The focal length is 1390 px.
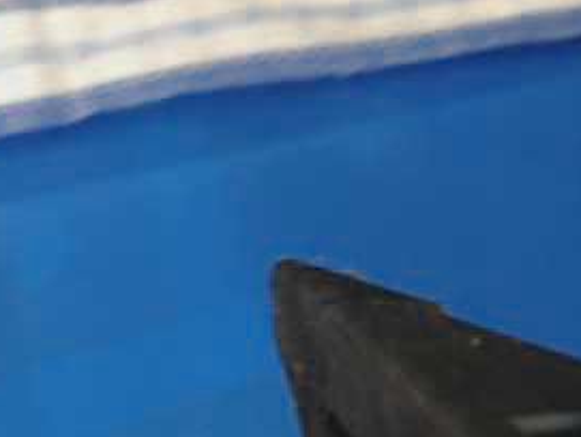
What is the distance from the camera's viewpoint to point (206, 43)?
0.330 m

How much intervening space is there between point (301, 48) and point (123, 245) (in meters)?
0.065

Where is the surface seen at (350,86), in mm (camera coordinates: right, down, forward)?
(14, -31, 336)

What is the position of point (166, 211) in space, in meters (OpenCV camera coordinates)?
(-0.028, -0.002, 0.316)

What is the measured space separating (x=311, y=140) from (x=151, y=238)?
0.046 m

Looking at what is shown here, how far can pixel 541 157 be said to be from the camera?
33.7cm

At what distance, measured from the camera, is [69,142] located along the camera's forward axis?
31.8cm

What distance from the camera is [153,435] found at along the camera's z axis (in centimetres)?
29.8

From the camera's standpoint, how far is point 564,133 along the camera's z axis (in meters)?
0.341

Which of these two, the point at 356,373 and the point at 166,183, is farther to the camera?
the point at 166,183

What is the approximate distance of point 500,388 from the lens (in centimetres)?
10.3

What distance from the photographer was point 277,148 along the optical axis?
1.072 ft

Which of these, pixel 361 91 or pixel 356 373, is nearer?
pixel 356 373

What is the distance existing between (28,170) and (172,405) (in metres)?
0.063

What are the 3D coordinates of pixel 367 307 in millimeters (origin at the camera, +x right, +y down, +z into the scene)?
(7, 8, 132)

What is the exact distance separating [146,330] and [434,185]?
0.077 metres

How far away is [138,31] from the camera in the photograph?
32.8cm

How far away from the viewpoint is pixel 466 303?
1.055ft

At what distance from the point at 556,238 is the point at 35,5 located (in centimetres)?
13.3

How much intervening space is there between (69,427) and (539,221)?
0.390ft
